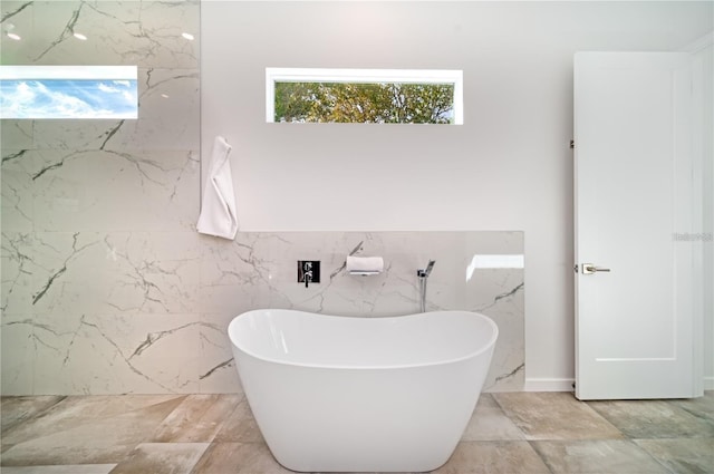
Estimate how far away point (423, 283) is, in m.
2.258
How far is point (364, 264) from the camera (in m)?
2.141
